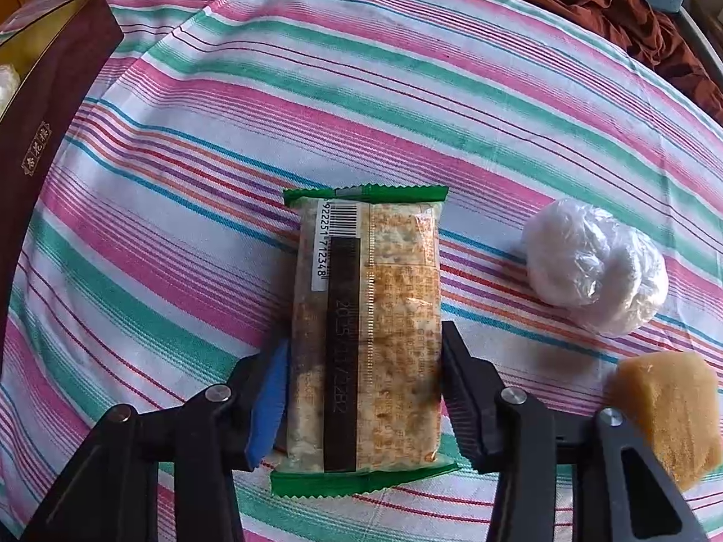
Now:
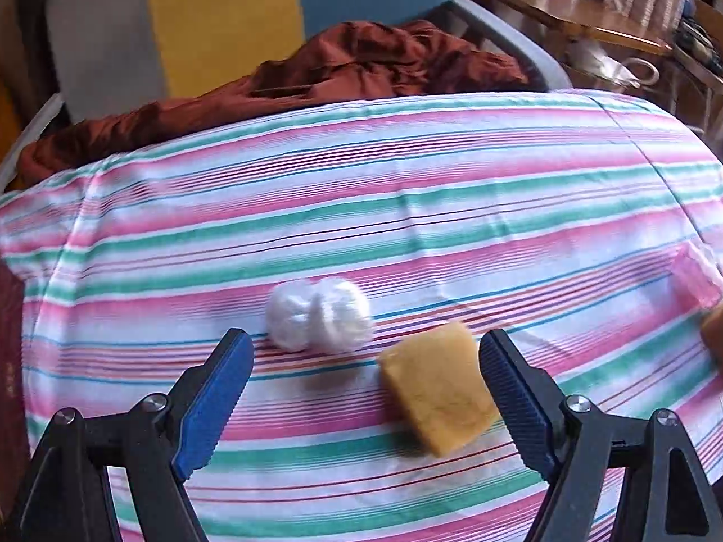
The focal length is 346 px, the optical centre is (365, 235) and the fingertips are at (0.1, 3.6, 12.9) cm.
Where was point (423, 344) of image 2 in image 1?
[682, 372]
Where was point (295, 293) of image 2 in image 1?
[596, 228]
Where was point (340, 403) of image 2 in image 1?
[561, 398]
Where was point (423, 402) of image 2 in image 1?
[664, 440]
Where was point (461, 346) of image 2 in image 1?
[708, 390]
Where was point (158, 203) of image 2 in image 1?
[373, 10]
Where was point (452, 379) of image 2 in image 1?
[694, 425]
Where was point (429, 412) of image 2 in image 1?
[665, 458]
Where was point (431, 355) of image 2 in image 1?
[685, 389]
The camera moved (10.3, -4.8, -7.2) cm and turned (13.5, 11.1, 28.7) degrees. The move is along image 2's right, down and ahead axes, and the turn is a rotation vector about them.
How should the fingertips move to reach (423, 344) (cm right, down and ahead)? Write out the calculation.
Match in image 1: (682, 372)
Lens distortion: too large to triangulate
Estimated depth ≈ 18.4 cm
Right of the camera ≈ 3.2 cm
Down from the camera ≈ 6.1 cm
Offset = (right, down, depth) - fingertips = (3.2, 6.1, 18.4) - (0.1, 3.6, 12.9) = (3.1, 2.5, 5.5) cm
Would the fingertips close on that exact spot? no
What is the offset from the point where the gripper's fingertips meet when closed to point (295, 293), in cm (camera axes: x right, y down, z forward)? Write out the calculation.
Match in image 1: (596, 228)
Lens distortion: too large to triangulate
Estimated depth ≈ 20.1 cm
Right of the camera = (x - centre x) · depth / focal length = (295 - 365) · 20.1 / 346 = -4.1 cm
Down from the camera = (y - centre y) · depth / focal length = (293 - 235) · 20.1 / 346 = 3.4 cm
Offset = (right, down, depth) - fingertips = (-4.1, 3.4, 20.1) - (0.1, 3.6, 12.9) = (-4.2, -0.2, 7.2) cm
Would the fingertips close on that exact spot? no
